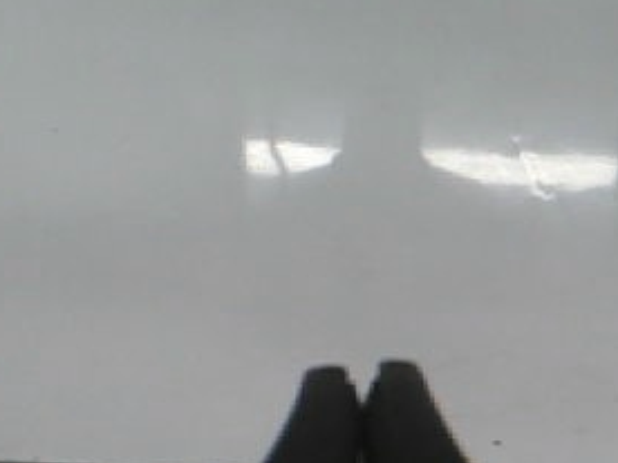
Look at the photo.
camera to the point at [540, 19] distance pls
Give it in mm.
285 mm.
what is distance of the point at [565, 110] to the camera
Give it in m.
0.289 m.
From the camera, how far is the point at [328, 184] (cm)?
29.6 cm.
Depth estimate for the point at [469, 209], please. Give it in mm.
295 mm.
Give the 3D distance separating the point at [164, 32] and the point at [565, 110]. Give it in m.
0.109 m.
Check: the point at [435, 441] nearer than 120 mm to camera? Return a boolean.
True
